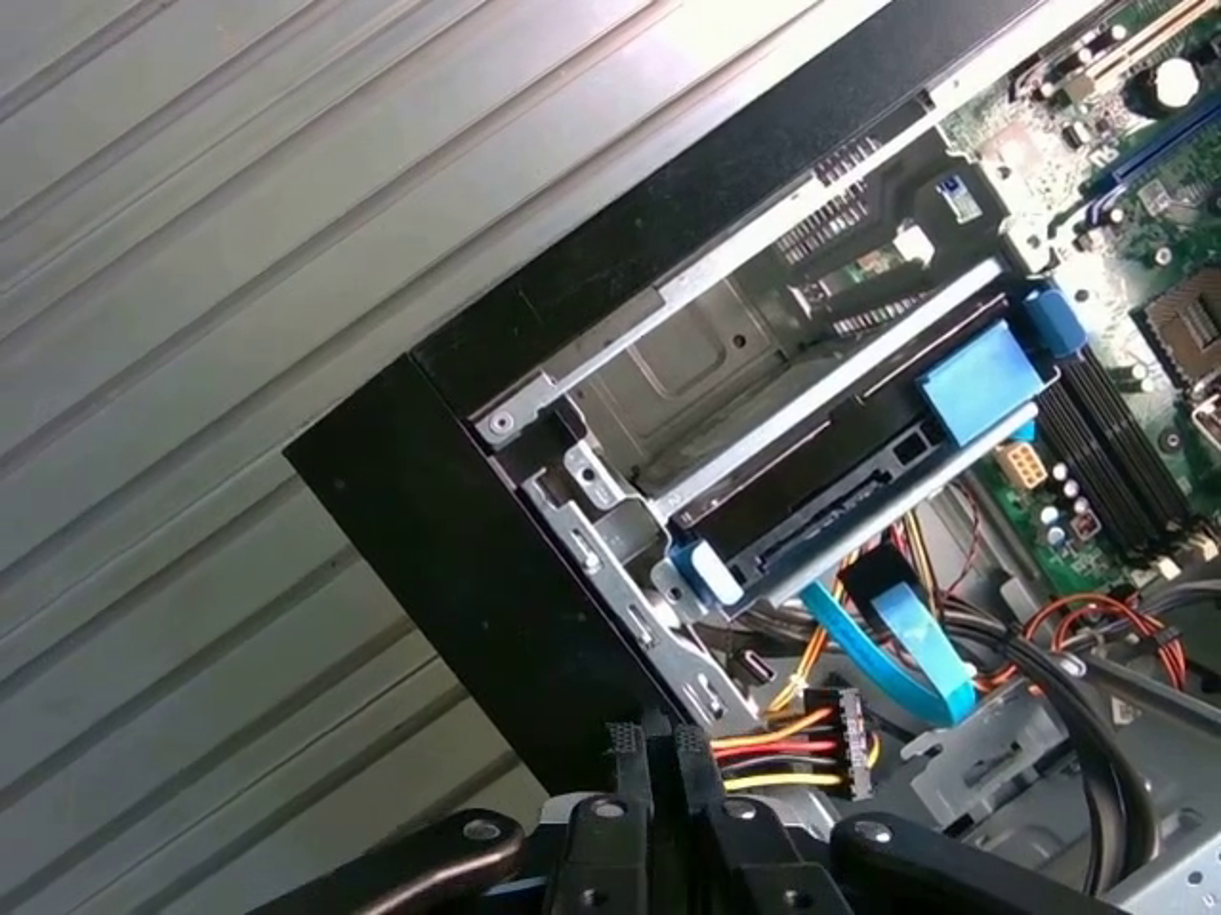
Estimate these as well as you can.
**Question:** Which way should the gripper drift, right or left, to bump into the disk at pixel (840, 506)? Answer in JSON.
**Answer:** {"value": "right"}

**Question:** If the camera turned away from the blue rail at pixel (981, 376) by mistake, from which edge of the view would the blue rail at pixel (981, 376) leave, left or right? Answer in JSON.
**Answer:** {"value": "right"}

